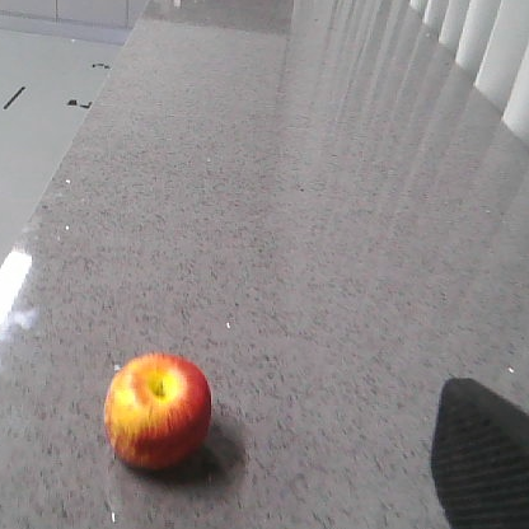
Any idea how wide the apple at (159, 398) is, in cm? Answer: 6.9 centimeters
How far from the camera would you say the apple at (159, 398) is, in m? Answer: 0.406 meters
